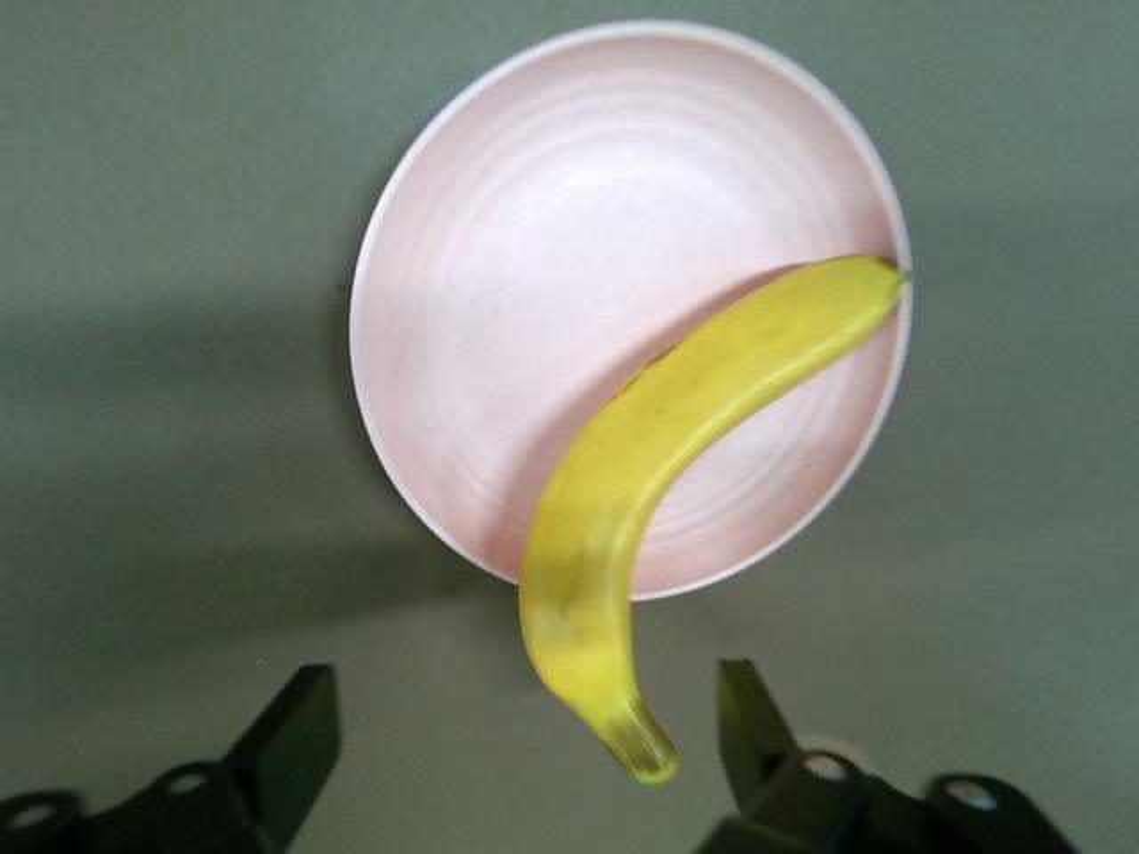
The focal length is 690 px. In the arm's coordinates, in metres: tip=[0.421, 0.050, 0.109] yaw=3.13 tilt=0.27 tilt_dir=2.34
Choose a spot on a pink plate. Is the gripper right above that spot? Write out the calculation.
Pink plate: pixel (630, 169)
Where the gripper would land: (493, 521)
Offset right in the image ≈ 0.050 m
Offset up in the image ≈ 0.121 m
Image right, in the arm's axes = (cos(yaw), sin(yaw)) = (cos(3.13), sin(3.13)) = (-1.000, 0.012)
Image up, in the arm's axes = (-sin(yaw), cos(yaw)) = (-0.012, -1.000)
Move = offset right × image right + offset up × image up = 0.050 × (-1.000, 0.012) + 0.121 × (-0.012, -1.000) = (-0.051, -0.120) m
New position = tip + move = (0.421, 0.050) + (-0.051, -0.120) = (0.370, -0.070) m
Distance to move = √((-0.051)² + (-0.120)²) = 0.130 m
Lined up (within 0.02 m)? 0.130 ≥ 0.02, so no
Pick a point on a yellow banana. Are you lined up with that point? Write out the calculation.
Yellow banana: pixel (776, 337)
Where the gripper would land: (493, 521)
Offset right in the image ≈ 0.096 m
Offset up in the image ≈ 0.066 m
Image right, in the arm's axes = (cos(yaw), sin(yaw)) = (cos(3.13), sin(3.13)) = (-1.000, 0.012)
Image up, in the arm's axes = (-sin(yaw), cos(yaw)) = (-0.012, -1.000)
Move = offset right × image right + offset up × image up = 0.096 × (-1.000, 0.012) + 0.066 × (-0.012, -1.000) = (-0.097, -0.065) m
New position = tip + move = (0.421, 0.050) + (-0.097, -0.065) = (0.324, -0.015) m
Distance to move = √((-0.097)² + (-0.065)²) = 0.117 m
Lined up (within 0.02 m)? 0.117 ≥ 0.02, so no
